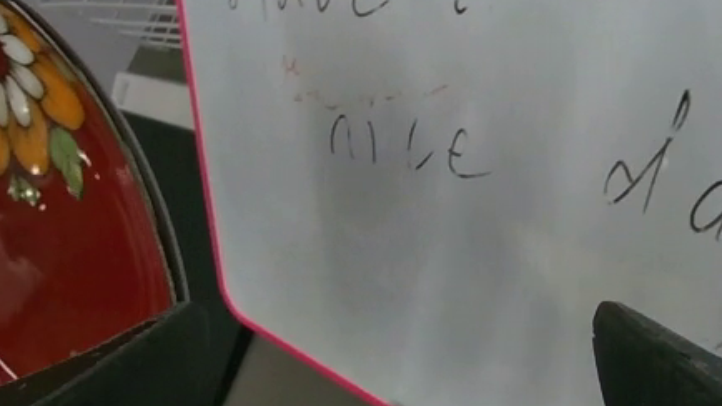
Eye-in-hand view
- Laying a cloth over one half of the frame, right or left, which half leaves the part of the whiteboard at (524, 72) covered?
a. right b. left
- a.
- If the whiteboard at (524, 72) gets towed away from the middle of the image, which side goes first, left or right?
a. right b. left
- a.
